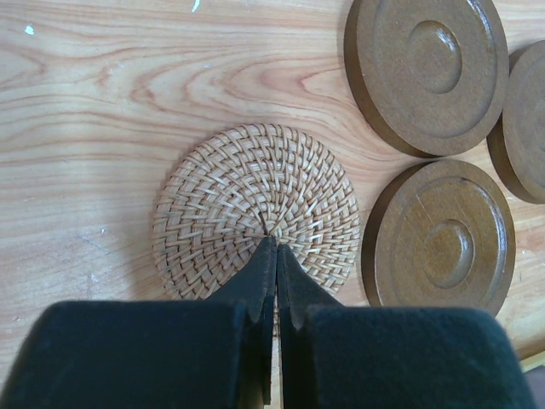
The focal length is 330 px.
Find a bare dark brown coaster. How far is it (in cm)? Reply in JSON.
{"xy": [517, 140], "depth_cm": 20.9}
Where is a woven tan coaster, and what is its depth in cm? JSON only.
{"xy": [258, 181], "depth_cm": 14.5}
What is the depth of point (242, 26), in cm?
15.0
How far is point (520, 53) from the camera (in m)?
0.208
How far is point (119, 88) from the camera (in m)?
0.132
